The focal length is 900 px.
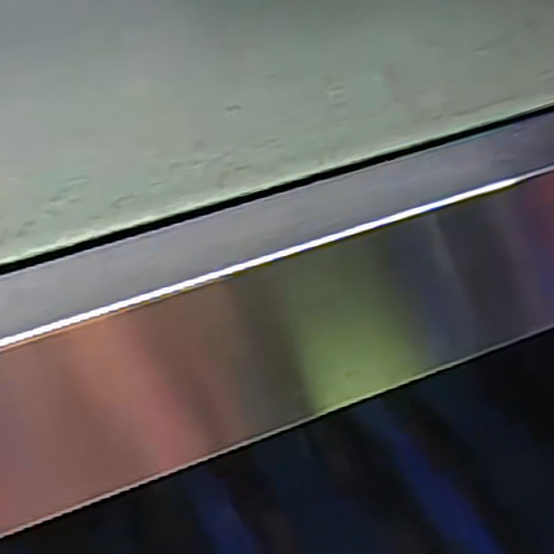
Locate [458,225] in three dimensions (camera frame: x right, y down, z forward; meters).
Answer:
(0.162, -0.046, 0.808)

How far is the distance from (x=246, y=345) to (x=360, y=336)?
0.11 meters

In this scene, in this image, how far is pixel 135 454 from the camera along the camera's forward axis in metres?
0.79

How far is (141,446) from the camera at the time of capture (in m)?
0.80

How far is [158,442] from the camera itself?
2.650ft

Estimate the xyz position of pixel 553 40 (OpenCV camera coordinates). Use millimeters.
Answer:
(160, -137, 522)

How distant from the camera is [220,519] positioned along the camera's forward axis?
2.734 feet

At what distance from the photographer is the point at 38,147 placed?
43.9cm

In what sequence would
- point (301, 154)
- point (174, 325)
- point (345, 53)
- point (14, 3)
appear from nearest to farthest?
point (301, 154), point (345, 53), point (14, 3), point (174, 325)

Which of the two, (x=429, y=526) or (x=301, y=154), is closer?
(x=301, y=154)

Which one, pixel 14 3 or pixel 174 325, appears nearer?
pixel 14 3

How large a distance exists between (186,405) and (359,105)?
436mm

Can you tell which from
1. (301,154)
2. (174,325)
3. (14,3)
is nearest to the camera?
(301,154)

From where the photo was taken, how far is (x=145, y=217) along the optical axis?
1.266 ft

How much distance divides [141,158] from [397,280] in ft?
1.47

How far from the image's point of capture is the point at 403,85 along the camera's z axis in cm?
47.8

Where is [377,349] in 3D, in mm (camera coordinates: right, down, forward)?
(94, 67, 842)

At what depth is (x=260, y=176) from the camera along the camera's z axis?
15.98 inches

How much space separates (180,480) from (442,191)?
1.797 ft

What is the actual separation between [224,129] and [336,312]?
1.365 ft

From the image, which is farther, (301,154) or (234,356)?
(234,356)

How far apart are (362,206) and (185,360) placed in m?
0.49

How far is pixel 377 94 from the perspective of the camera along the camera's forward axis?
473mm
